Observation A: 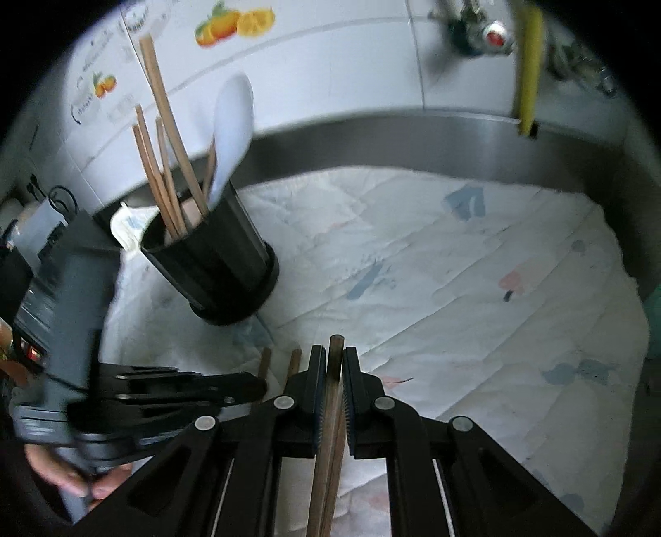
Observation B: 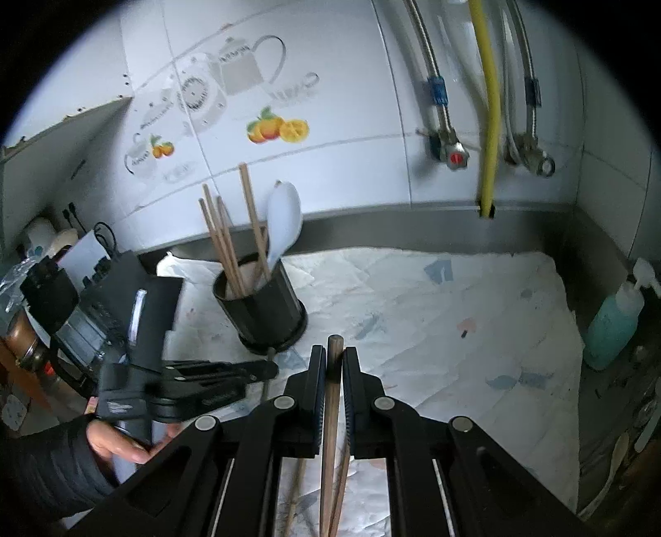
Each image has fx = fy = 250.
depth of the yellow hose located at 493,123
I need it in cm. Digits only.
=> 23.5
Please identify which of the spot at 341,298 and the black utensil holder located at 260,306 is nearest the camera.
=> black utensil holder located at 260,306
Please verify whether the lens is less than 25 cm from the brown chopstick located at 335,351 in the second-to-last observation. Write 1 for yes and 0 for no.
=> 1
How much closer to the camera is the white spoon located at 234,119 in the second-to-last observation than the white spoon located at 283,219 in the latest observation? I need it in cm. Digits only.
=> 15.2
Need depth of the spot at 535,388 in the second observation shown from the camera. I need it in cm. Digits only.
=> 20.6
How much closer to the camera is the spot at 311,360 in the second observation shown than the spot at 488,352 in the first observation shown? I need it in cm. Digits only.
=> 6.0
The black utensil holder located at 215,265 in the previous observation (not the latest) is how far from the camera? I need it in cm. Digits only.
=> 19.3
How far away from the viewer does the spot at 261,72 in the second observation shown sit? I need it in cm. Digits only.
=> 26.1
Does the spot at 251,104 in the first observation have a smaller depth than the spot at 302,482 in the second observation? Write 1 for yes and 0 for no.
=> 1
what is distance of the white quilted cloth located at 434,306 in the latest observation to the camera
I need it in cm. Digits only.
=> 34.4
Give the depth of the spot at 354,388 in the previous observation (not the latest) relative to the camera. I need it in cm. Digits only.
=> 8.8
